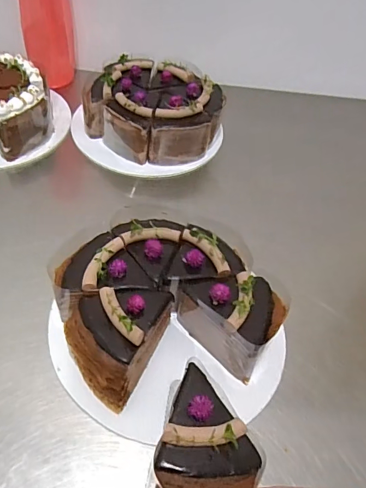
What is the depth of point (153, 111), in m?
0.513
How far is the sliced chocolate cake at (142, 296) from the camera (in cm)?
35.6
